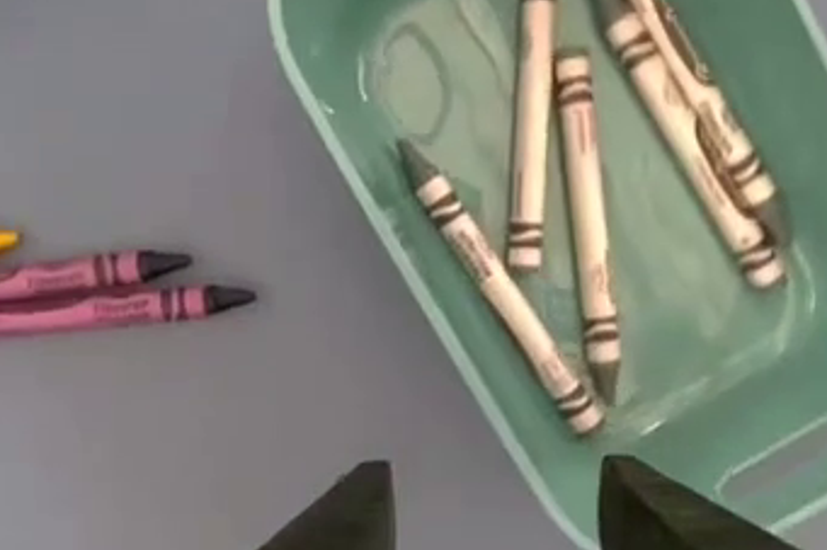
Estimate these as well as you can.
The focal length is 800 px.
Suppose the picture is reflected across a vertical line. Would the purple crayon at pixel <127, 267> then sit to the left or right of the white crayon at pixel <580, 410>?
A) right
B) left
A) right
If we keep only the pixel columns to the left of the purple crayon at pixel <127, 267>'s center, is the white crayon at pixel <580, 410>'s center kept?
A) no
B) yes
A) no
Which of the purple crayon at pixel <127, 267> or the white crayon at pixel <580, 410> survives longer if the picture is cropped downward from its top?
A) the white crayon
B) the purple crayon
A) the white crayon
